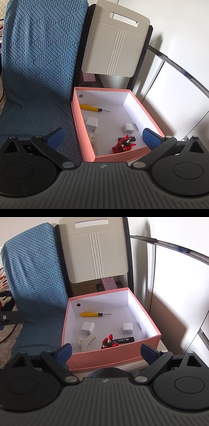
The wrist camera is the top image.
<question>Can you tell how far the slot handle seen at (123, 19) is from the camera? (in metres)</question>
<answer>About 0.462 metres from the camera.</answer>
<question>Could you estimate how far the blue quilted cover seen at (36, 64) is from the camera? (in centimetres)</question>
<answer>It's 44.9 centimetres away.</answer>
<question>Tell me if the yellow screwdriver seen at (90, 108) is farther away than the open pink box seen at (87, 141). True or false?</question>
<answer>true</answer>
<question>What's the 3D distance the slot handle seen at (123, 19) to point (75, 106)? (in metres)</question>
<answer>It's about 0.473 metres.</answer>
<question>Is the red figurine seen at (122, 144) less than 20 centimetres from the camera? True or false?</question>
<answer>false</answer>
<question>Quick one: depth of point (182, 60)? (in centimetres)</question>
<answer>Depth: 48.4 centimetres.</answer>
